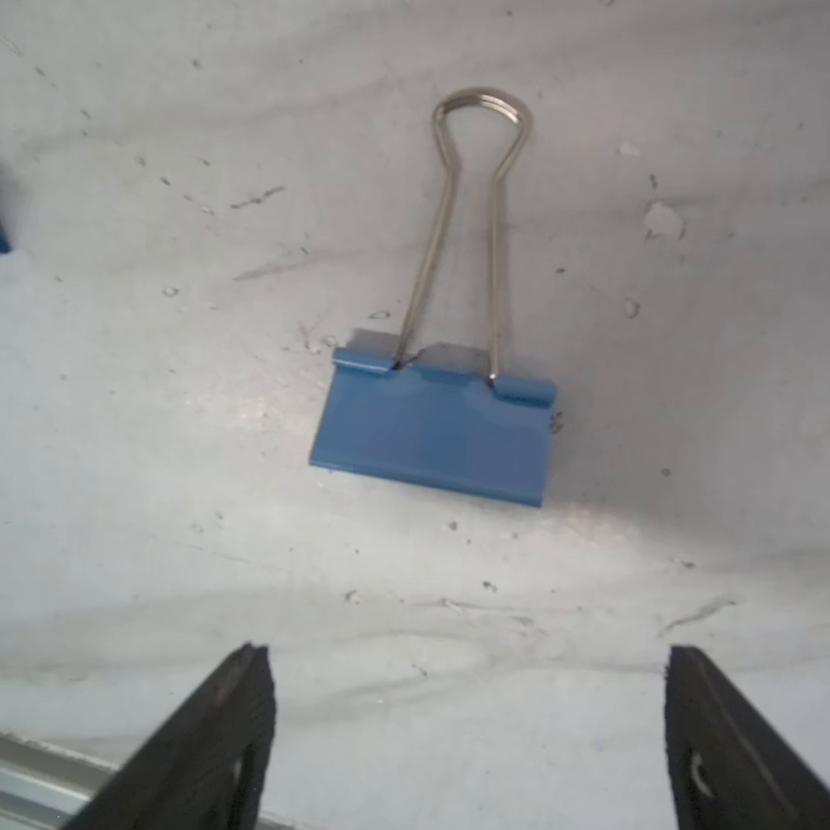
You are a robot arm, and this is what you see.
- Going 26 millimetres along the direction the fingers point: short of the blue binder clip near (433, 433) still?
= Yes.
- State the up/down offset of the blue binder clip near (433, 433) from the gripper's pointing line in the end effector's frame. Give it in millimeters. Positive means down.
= -22
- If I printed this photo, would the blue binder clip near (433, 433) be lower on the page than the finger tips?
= No.
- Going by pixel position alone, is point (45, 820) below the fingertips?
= Yes.
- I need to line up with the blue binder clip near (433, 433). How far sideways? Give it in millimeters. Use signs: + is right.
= -9
